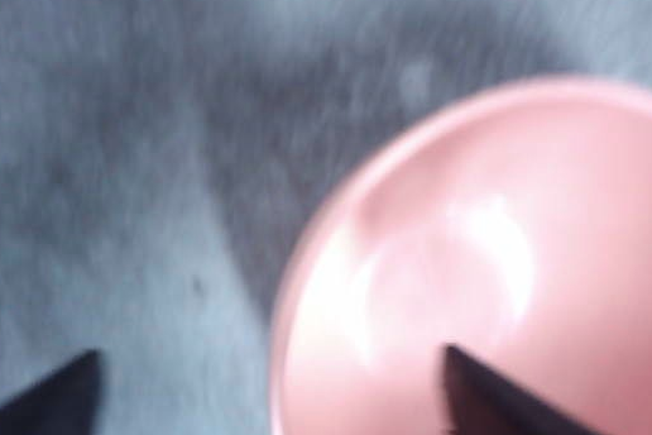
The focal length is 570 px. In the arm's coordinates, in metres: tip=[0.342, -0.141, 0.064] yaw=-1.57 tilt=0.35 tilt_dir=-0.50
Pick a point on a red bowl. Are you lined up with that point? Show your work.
Red bowl: pixel (504, 230)
Spot straight below the gripper: (278, 362)
Offset right in the picture ≈ 0.072 m
Offset up in the picture ≈ 0.025 m
Picture right, in the arm's axes = (cos(yaw), sin(yaw)) = (cos(-1.57), sin(-1.57)) = (0.001, -1.000)
Picture up, in the arm's axes = (-sin(yaw), cos(yaw)) = (1.000, 0.001)
Move = offset right · picture right + offset up · picture up = 0.072 · (0.001, -1.000) + 0.025 · (1.000, 0.001) = (0.025, -0.072) m
Target = tip + move = (0.342, -0.141) + (0.025, -0.072) = (0.367, -0.213) m
Length of the move = √(0.025² + (-0.072)²) = 0.076 m
Lined up (within 0.02 m)? 0.076 ≥ 0.02, so no
